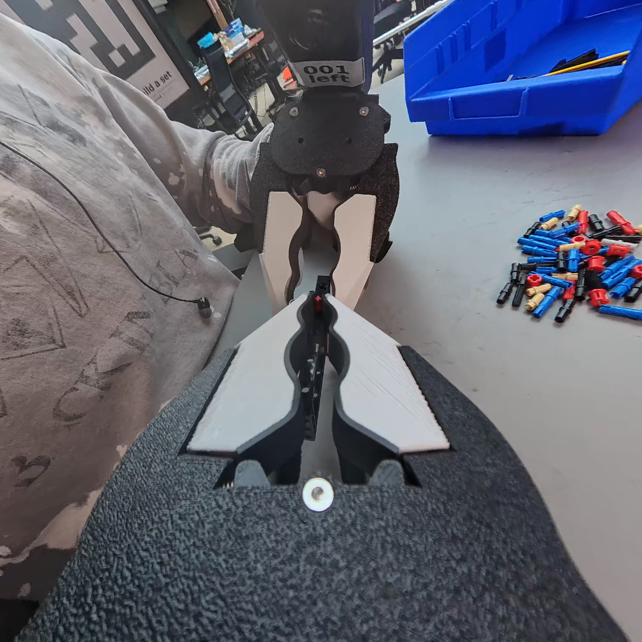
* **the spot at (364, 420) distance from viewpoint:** 3 inches
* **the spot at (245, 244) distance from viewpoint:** 15 inches
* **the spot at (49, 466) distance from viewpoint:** 7 inches
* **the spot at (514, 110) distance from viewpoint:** 10 inches
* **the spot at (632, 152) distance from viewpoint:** 8 inches
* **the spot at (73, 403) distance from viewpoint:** 7 inches
